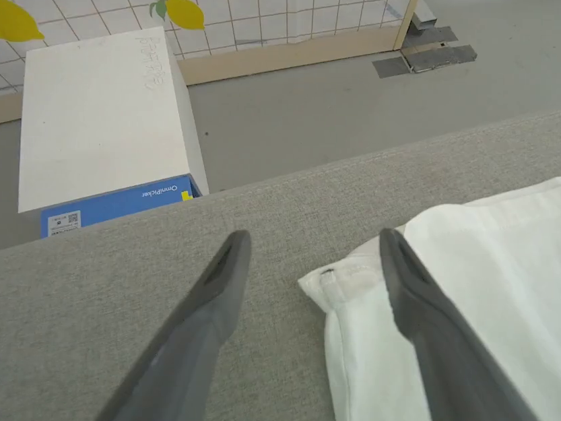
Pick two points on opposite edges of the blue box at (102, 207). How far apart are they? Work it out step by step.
Physical size: about 20.4 cm
Edges: (41, 224), (195, 183)
Size in pixels = sqrt((195 - 41)^2 + (224 - 183)^2) = 159 px
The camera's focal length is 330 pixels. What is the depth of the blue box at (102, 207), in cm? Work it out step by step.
Depth = focal length * physical size / size in pixels = 330 * 20.4 / 159 = 42.3 cm
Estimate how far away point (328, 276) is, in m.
0.164
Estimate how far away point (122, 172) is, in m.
0.448
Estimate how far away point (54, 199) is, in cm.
43.2
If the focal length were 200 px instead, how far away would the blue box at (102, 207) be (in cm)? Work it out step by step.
Depth = focal length * physical size / size in pixels = 200 * 20.4 / 159 = 25.7 cm
